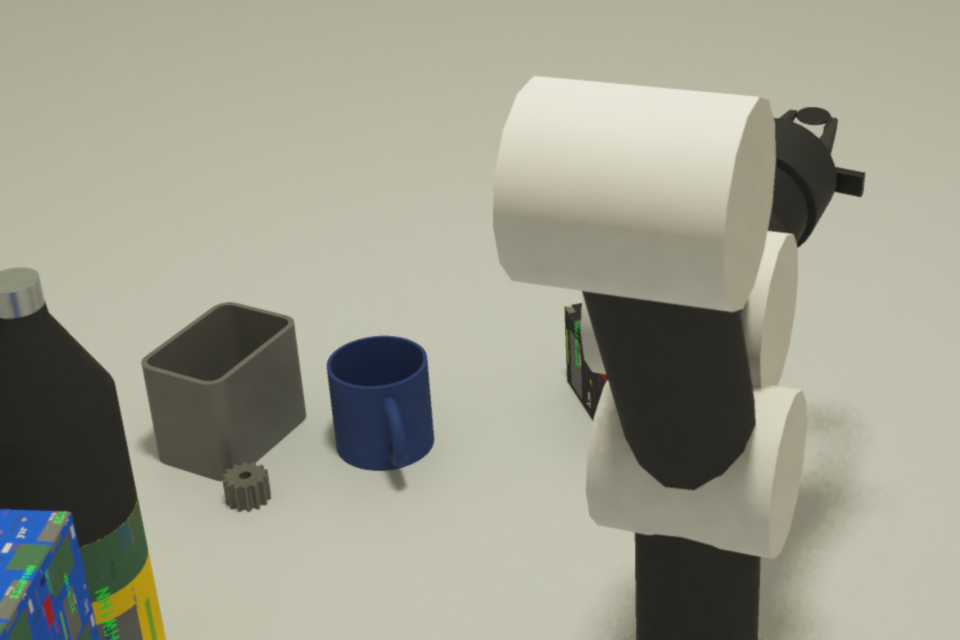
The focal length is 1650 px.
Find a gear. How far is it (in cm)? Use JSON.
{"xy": [246, 487], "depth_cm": 122.7}
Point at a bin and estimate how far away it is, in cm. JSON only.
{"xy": [231, 403], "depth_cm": 124.8}
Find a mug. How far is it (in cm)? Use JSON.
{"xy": [381, 412], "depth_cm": 124.7}
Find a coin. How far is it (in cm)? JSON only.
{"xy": [813, 116], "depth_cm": 110.5}
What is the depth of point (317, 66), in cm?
203.4
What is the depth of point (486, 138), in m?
1.81
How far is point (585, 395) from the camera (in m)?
1.32
